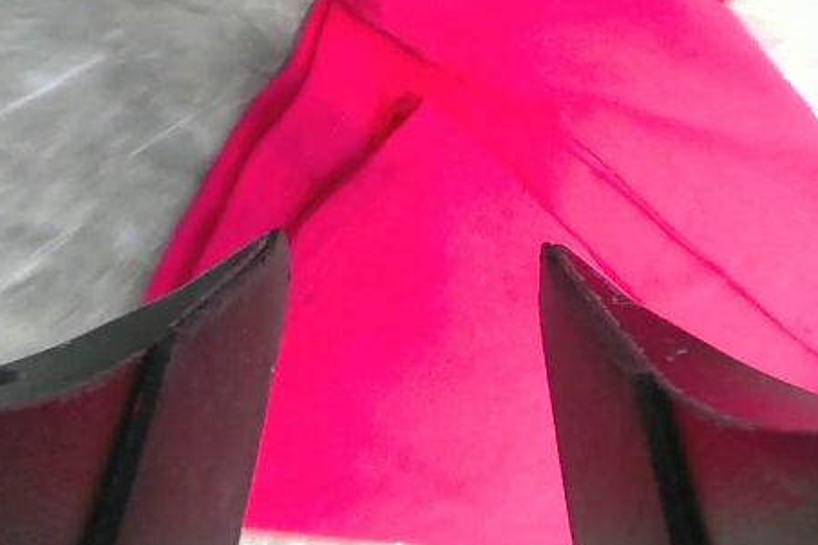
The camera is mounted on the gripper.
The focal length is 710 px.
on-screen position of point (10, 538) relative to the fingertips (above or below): Below.
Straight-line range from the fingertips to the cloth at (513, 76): 8 centimeters.
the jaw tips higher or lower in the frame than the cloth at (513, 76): Lower.
